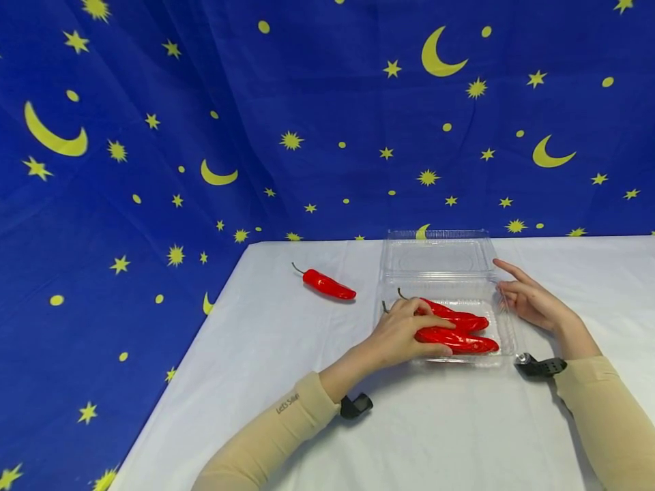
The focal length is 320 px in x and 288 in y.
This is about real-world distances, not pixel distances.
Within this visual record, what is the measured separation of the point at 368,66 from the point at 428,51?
90 millimetres

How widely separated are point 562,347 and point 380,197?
43.3 cm

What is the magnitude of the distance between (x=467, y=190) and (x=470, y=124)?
0.489ft

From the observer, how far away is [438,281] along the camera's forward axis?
61.4cm

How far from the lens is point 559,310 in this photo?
0.444 meters

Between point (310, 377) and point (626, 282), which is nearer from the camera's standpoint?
point (310, 377)

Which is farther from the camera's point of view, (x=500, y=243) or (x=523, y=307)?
(x=500, y=243)

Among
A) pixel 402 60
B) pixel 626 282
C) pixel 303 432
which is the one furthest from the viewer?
pixel 626 282

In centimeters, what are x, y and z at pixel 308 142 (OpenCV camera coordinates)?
(-3.3, -20.6, 58.8)

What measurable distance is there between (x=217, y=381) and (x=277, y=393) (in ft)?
0.351

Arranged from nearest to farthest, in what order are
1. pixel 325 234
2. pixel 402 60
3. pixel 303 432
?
pixel 303 432, pixel 402 60, pixel 325 234

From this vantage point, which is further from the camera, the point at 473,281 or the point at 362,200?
the point at 362,200

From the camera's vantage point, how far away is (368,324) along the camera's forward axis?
585mm

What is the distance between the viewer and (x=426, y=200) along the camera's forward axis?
0.652 meters

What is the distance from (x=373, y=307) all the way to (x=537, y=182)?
0.414m

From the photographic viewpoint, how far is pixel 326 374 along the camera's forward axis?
419 mm

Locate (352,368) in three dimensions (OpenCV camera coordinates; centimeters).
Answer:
(3.3, 17.6, 41.4)

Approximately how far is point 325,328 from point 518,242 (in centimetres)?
45.0

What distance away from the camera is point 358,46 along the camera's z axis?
0.456 metres

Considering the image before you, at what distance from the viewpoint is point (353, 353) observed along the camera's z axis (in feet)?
1.414

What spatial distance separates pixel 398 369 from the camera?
0.508 meters

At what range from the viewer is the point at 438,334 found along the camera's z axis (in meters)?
0.446

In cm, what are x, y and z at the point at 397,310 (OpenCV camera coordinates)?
(10.3, 10.7, 46.9)
